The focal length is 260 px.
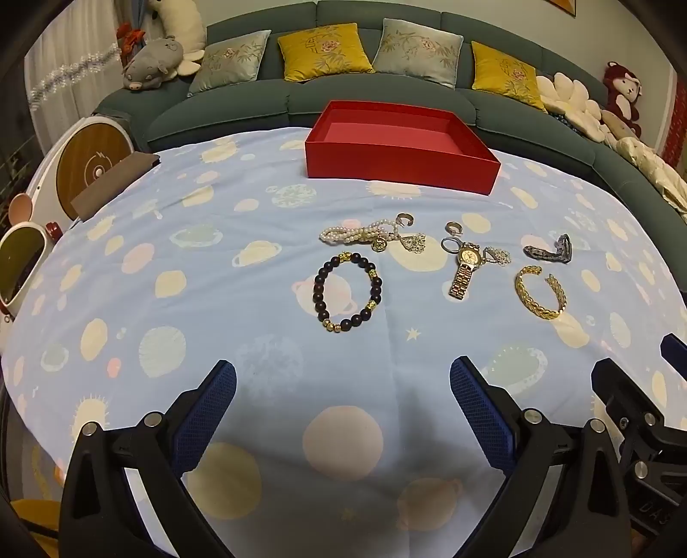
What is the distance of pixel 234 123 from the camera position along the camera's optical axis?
818 mm

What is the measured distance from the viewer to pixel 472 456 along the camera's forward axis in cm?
12.7

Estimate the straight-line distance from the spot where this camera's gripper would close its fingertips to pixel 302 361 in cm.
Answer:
5.1

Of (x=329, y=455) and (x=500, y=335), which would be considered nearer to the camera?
(x=329, y=455)

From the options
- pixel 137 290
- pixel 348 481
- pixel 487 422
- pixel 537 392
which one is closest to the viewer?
pixel 487 422

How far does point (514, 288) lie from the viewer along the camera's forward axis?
0.680ft

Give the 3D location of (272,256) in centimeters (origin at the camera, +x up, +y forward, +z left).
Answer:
(2.8, 22.9, 6.5)

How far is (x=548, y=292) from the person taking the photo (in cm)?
20.3

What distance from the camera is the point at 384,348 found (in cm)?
17.7

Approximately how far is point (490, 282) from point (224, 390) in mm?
218

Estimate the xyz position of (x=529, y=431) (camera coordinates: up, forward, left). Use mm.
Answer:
(-43, 57, -55)

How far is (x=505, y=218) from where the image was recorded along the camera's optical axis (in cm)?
27.0

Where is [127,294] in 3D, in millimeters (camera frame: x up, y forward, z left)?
(-5, 202, 219)

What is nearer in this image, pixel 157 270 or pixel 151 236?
pixel 157 270

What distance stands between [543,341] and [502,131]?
97.1cm

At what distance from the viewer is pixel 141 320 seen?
0.185 meters

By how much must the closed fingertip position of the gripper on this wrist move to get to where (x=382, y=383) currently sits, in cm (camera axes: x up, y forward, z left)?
(-2.6, 3.1, -2.4)

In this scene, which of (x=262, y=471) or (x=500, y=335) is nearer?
(x=262, y=471)

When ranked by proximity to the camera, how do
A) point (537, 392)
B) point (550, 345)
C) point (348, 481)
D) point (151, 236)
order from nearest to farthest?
point (348, 481) → point (537, 392) → point (550, 345) → point (151, 236)

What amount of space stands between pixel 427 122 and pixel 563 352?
1.511 ft

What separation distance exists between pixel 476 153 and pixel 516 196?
8.8cm

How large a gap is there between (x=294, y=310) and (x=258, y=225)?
0.371ft

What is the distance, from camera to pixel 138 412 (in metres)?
0.137

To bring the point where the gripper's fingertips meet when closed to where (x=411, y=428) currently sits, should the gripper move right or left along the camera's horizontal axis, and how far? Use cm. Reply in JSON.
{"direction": "right", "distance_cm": 4.1}

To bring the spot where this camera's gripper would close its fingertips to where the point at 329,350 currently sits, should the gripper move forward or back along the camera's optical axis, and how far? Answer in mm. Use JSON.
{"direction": "forward", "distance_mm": 46}

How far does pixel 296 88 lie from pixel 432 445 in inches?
44.53

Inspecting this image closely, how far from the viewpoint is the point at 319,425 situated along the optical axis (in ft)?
0.475
